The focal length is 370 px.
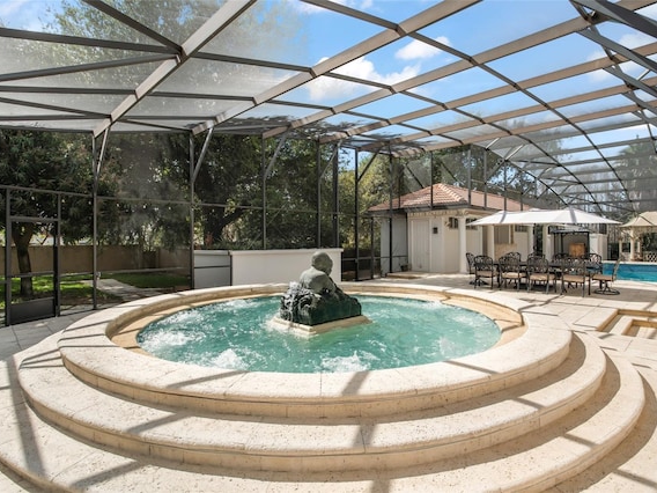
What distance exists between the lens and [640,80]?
25.7ft

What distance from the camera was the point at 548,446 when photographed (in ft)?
8.28

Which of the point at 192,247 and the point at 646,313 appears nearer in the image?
the point at 646,313

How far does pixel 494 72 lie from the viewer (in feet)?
23.7

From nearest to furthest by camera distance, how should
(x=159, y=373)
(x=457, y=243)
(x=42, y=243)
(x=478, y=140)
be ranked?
1. (x=159, y=373)
2. (x=42, y=243)
3. (x=478, y=140)
4. (x=457, y=243)

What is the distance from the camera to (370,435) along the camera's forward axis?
245cm

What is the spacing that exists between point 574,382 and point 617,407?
0.35 metres

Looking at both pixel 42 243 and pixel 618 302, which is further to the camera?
pixel 42 243

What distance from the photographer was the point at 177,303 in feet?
24.2

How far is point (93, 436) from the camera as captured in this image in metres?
2.71

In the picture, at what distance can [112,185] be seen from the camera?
32.8 feet

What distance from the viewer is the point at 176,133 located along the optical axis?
10715mm

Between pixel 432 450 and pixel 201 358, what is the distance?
9.97 ft

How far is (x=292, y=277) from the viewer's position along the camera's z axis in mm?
11628

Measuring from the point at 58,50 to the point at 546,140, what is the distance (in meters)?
14.1

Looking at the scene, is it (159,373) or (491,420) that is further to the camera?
(159,373)

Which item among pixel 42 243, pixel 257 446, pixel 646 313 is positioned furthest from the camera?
pixel 42 243

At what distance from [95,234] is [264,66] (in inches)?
213

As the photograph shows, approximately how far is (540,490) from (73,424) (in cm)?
325

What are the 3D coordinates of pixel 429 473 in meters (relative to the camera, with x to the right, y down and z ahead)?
(0.63, 1.41, 2.27)

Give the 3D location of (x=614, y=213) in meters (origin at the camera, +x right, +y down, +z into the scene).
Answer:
(19.66, -2.27, 24.50)

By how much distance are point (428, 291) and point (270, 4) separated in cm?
628

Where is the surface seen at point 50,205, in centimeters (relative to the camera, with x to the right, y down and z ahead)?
(-719, -107, 988)
